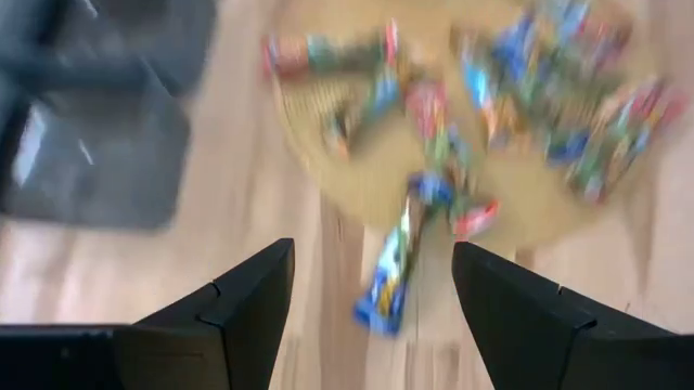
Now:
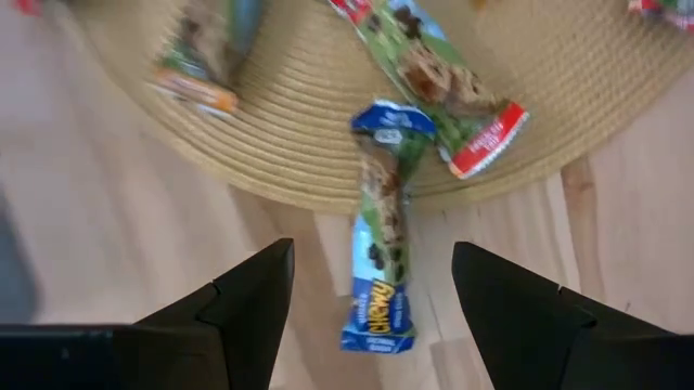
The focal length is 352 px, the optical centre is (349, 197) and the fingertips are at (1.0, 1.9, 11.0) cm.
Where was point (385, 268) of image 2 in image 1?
[400, 267]
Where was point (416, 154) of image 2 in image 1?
[437, 208]
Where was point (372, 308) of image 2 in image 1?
[383, 293]
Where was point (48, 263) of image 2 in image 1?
[190, 200]
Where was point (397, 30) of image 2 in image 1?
[445, 146]
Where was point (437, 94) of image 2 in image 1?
[456, 183]
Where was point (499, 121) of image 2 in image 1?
[486, 211]
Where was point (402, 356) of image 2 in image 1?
[385, 344]
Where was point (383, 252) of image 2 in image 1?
[402, 256]
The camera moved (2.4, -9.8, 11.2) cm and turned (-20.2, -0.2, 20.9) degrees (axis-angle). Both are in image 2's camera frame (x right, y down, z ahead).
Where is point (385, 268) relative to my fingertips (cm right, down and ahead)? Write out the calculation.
Same point in image 1: (400, 267)
Lens distortion: small
With the camera's turn undone = (400, 267) rotated by (20.2, 0.2, -20.9) degrees = (400, 121)
Parallax in y = 121 - 268 = -147 px
Pixels from centre = 121 - 197 = -76 px
Depth = (focal length * move down - pixels from centre * move ahead) / parallax = (352 * (-9.8) - (-76) * 11.2) / (-147) = (-3449.6 - (-851.2)) / (-147) = -2598.4 / (-147) = 17.7 cm
Right of the camera = (x - centre x) * depth / focal length = (385 - 349) * 17.7 / 352 = 1.8 cm
Down from the camera = (y - centre y) * depth / focal length = (268 - 197) * 17.7 / 352 = 3.6 cm
From the fingertips = (right, down, depth) - fingertips = (1.8, 3.6, 17.7) - (1.0, 1.9, 11.0) = (0.8, 1.7, 6.7) cm
Between the fingers? no
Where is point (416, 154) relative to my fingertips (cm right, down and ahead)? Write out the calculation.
Same point in image 1: (437, 208)
Lens distortion: small
With the camera's turn undone = (437, 208) rotated by (20.2, 0.2, -20.9) degrees = (419, 47)
Parallax in y = 47 - 154 = -107 px
Pixels from centre = 47 - 197 = -150 px
Depth = (focal length * move down - pixels from centre * move ahead) / parallax = (352 * (-9.8) - (-150) * 11.2) / (-107) = (-3449.6 - (-1680)) / (-107) = -1769.6 / (-107) = 16.5 cm
Right of the camera = (x - centre x) * depth / focal length = (416 - 349) * 16.5 / 352 = 3.1 cm
Down from the camera = (y - centre y) * depth / focal length = (154 - 197) * 16.5 / 352 = -2.0 cm
From the fingertips = (right, down, depth) - fingertips = (3.1, -2.0, 16.5) - (1.0, 1.9, 11.0) = (2.1, -3.9, 5.5) cm
Between the fingers? no
